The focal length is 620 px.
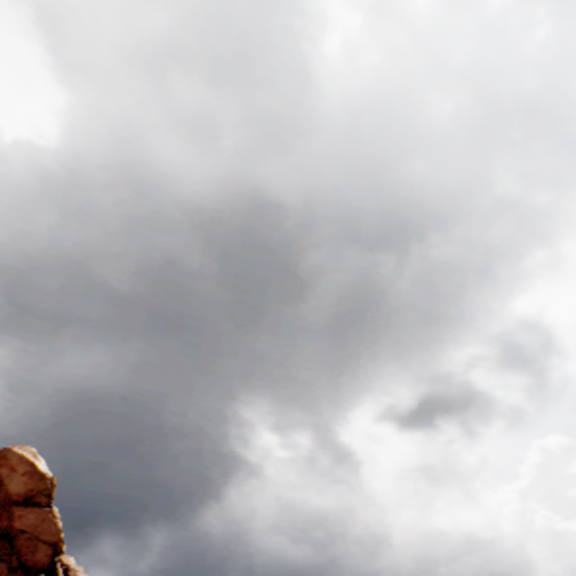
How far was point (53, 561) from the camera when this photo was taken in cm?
2329

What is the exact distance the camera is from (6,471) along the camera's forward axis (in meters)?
24.0

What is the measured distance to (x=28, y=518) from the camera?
901 inches

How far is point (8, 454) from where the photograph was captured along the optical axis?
956 inches
